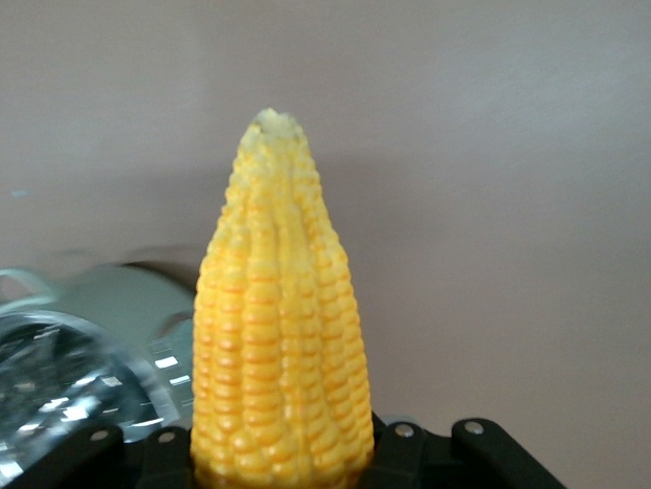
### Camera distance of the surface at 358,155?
Approx. 388mm.

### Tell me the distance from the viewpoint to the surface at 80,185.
Approx. 449mm.

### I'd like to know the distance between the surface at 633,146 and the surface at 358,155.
Approx. 238mm.

